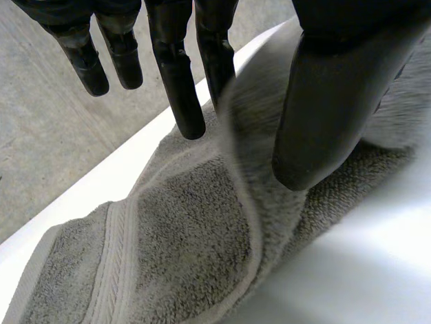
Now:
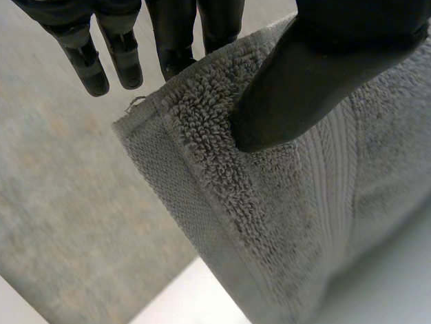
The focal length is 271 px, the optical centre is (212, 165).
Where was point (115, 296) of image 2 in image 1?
out of view
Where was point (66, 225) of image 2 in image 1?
out of view
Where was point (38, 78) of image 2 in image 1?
out of view
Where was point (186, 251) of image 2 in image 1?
[4, 222]
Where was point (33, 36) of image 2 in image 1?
out of view
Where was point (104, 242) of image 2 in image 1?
out of view
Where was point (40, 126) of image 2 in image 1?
out of view
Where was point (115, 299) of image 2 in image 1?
out of view
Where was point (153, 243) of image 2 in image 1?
out of view
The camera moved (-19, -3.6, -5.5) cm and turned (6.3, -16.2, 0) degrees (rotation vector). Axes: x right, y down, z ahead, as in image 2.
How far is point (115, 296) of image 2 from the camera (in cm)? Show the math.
Same point in image 1: out of view, so can't triangulate
Depth ≈ 60.5 cm
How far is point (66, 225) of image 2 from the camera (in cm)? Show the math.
Same point in image 1: out of view, so can't triangulate
Depth ≈ 57.9 cm
